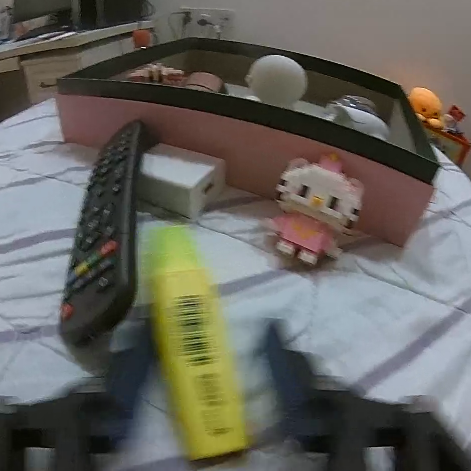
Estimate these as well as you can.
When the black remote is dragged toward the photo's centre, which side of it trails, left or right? left
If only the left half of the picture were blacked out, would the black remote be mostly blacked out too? yes
